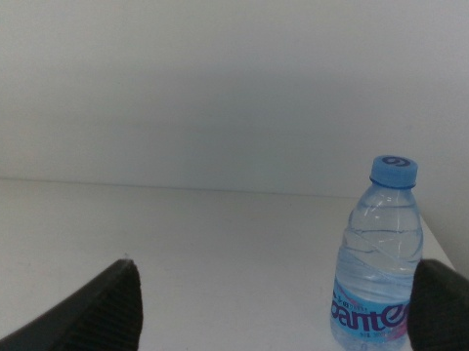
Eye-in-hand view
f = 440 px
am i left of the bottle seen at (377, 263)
Yes.
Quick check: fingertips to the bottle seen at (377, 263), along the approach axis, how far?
That'd be 18.6 cm.
